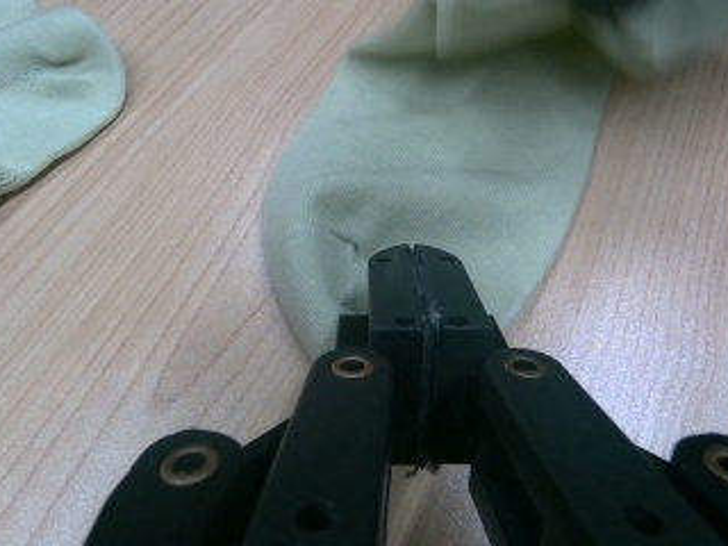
> From the camera, how far is point column 67, row 301?
1. 8.3 centimetres
2. 11.8 centimetres
3. 5.9 centimetres
2
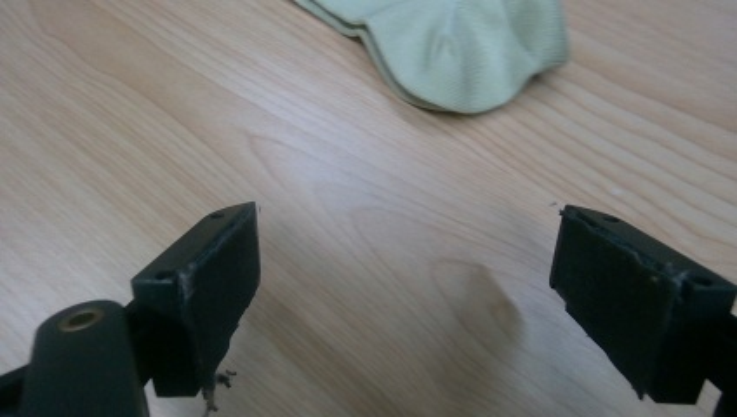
> From the camera, how far is point column 645, row 98?
1. 2.0 centimetres
2. 7.7 centimetres
3. 15.2 centimetres
4. 3.9 centimetres
3
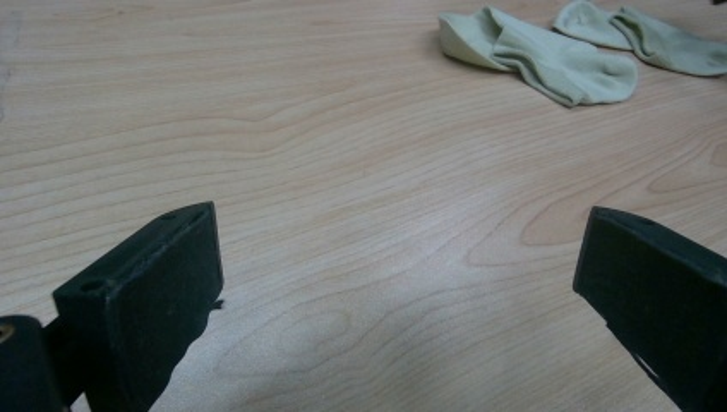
> From the camera, how far is point column 655, row 258?
1. 7.1 centimetres
2. 12.1 centimetres
1
